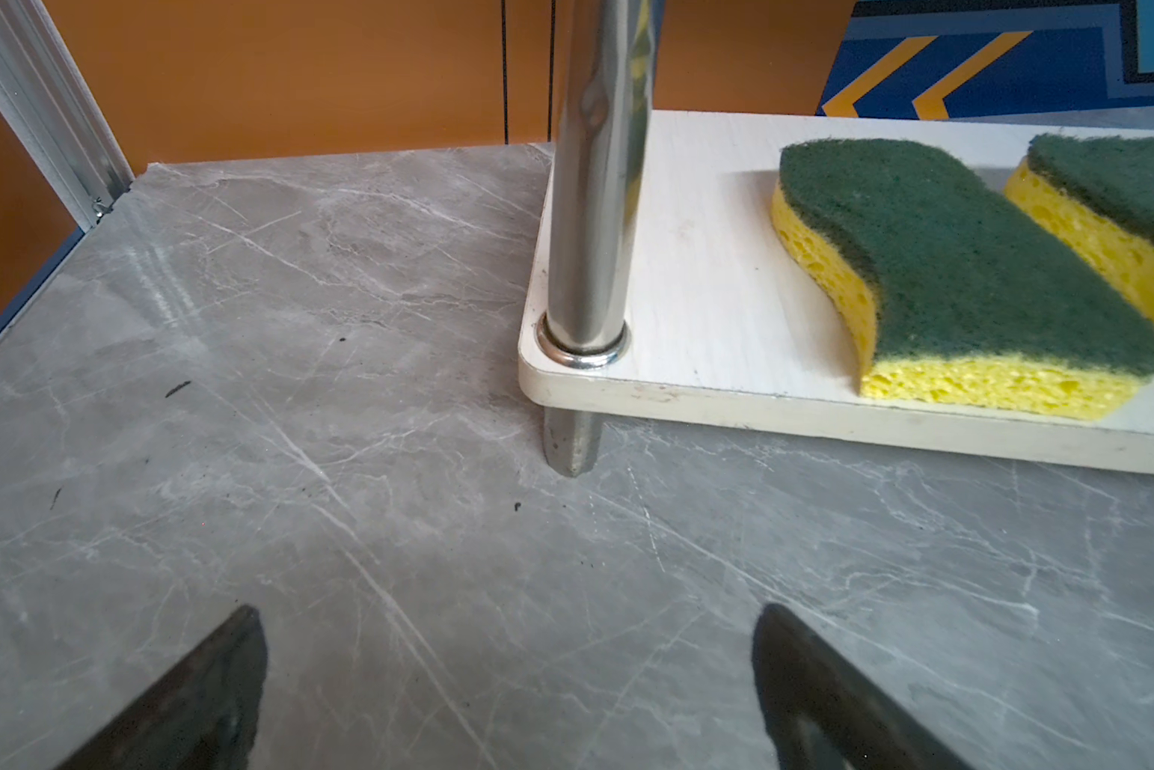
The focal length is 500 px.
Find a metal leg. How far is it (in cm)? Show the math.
Location: (571, 426)
Edge pixels: (543, 440), (598, 446)
Apparent size = sqrt((598 - 543)^2 + (446 - 440)^2) = 55 px
Actual size: about 2.2 cm
Distance from the camera = focal length * actual size / apparent size = 500 * 2.2 / 55 = 20.0 cm
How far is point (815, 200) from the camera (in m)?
0.177
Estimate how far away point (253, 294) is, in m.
0.290
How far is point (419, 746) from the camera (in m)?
0.148
